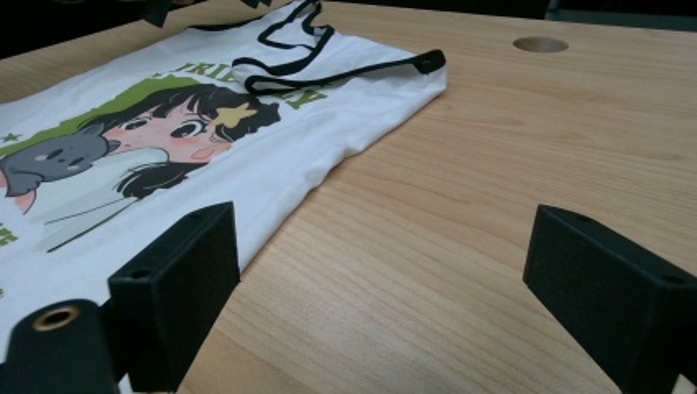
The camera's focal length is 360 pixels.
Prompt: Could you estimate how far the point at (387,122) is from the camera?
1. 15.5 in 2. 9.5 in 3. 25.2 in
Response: 2

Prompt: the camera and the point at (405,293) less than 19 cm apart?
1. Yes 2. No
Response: 1

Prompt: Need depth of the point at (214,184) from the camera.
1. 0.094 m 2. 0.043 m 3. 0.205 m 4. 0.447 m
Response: 3

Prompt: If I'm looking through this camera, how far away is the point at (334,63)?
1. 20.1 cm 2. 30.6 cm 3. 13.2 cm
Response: 2

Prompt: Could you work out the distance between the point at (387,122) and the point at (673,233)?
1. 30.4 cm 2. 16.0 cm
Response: 2

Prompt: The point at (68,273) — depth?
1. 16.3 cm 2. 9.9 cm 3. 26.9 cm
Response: 1

